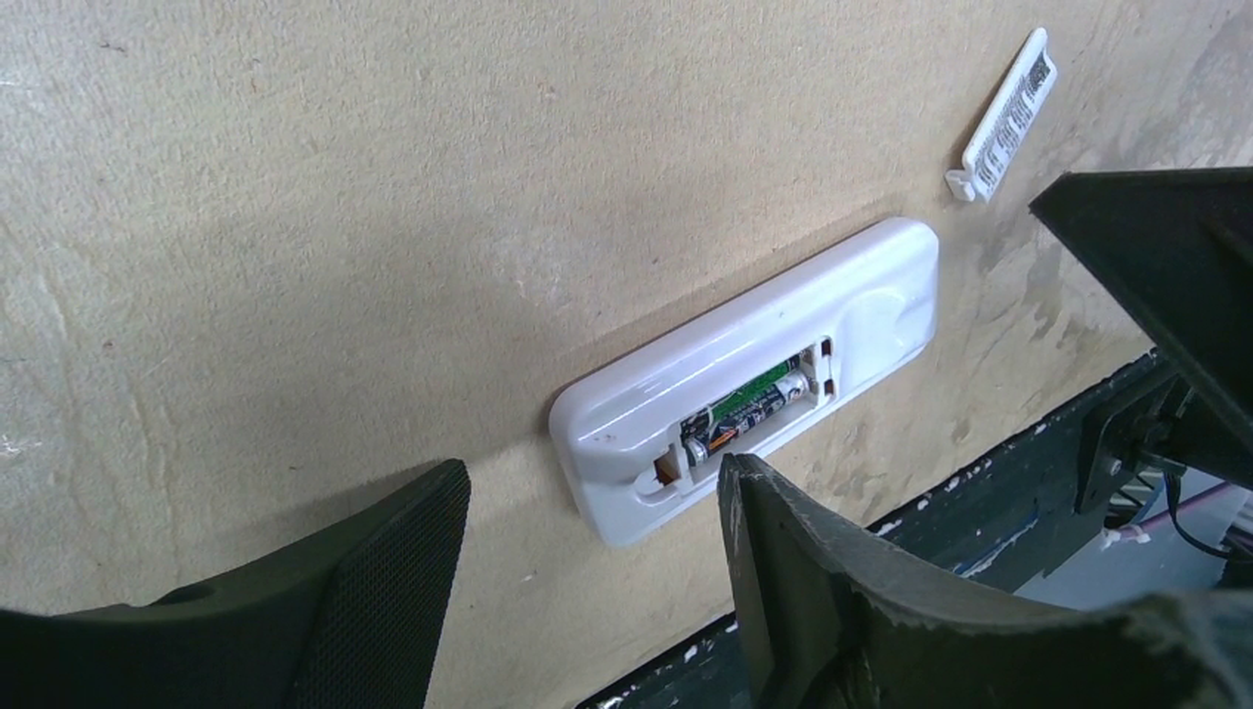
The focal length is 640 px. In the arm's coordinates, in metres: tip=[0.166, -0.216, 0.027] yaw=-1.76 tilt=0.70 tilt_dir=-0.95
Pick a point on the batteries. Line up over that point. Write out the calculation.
Batteries: at (751, 405)
Spot straight below the gripper: (598, 460)
Error right in the image: about 0.047 m
Error up in the image: about 0.003 m
Image right, in the arm's axes = (cos(yaw), sin(yaw)) = (cos(-1.76), sin(-1.76)) = (-0.188, -0.982)
Image up, in the arm's axes = (-sin(yaw), cos(yaw)) = (0.982, -0.188)
Move = error right * image right + error up * image up = 0.047 * (-0.188, -0.982) + 0.003 * (0.982, -0.188) = (-0.006, -0.047) m
Goal = tip + move = (0.166, -0.216) + (-0.006, -0.047) = (0.160, -0.263) m
Length of the move = sqrt((-0.006)^2 + (-0.047)^2) = 0.047 m
Lined up already (within 0.02 m)? 0.047 >= 0.02, so no
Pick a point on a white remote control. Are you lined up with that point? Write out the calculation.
White remote control: at (711, 349)
Spot straight below the gripper: (598, 460)
Error right in the image: about 0.033 m
Error up in the image: about 0.022 m
Image right, in the arm's axes = (cos(yaw), sin(yaw)) = (cos(-1.76), sin(-1.76)) = (-0.188, -0.982)
Image up, in the arm's axes = (-sin(yaw), cos(yaw)) = (0.982, -0.188)
Move = error right * image right + error up * image up = 0.033 * (-0.188, -0.982) + 0.022 * (0.982, -0.188) = (0.015, -0.037) m
Goal = tip + move = (0.166, -0.216) + (0.015, -0.037) = (0.181, -0.253) m
Length of the move = sqrt(0.015^2 + (-0.037)^2) = 0.040 m
Lined up (within 0.02 m)? 0.040 >= 0.02, so no
